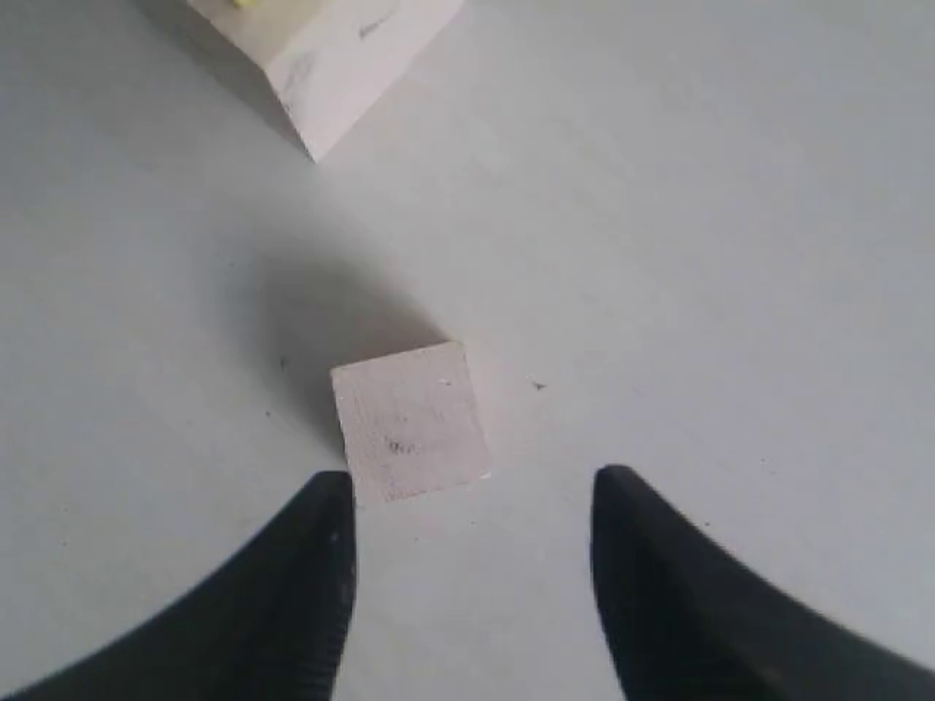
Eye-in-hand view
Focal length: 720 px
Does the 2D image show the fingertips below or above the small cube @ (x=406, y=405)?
below
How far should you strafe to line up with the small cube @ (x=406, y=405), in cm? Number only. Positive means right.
-1.7
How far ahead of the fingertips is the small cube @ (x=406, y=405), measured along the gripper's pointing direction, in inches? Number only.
3.2
